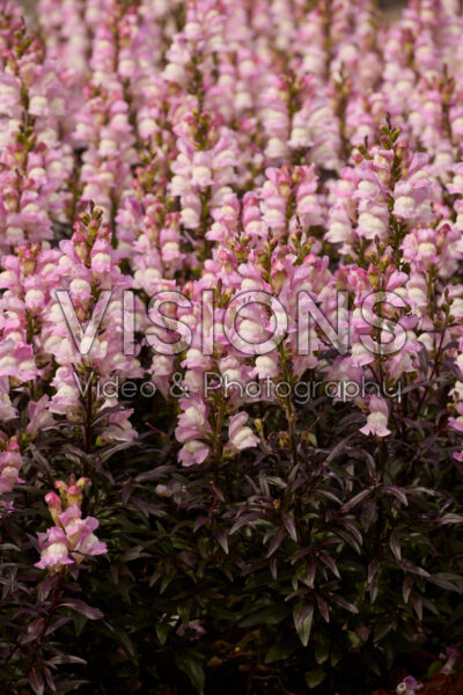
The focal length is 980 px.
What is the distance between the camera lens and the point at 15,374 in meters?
3.60

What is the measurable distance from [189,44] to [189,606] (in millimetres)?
3532

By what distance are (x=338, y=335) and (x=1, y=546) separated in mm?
1543

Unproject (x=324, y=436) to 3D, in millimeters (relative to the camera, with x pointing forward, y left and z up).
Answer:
(4066, -388, -369)

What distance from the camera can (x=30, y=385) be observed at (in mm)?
3984

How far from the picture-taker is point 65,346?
3.59 meters

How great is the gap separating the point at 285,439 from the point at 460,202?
4.04ft

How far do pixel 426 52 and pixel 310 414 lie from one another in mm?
3749

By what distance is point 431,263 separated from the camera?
4.04 m

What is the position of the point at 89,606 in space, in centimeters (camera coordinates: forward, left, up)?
(340, 49, -90)

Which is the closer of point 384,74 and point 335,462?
point 335,462

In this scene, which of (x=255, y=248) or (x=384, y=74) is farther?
(x=384, y=74)

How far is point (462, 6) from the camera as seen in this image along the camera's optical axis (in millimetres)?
10414

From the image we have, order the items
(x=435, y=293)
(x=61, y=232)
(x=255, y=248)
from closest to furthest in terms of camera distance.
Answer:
(x=255, y=248) → (x=435, y=293) → (x=61, y=232)

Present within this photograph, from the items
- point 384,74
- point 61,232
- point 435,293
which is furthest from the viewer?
point 384,74

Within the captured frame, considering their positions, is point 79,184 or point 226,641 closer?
point 226,641

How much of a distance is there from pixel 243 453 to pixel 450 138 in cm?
268

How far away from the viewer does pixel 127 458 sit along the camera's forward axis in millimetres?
4055

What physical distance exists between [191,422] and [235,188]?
2.57 metres

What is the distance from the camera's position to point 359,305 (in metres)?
3.61

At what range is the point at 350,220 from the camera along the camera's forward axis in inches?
169

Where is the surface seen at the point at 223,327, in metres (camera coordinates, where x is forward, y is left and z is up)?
(3.62, 0.03, 0.08)

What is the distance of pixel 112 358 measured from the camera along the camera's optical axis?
3727 mm
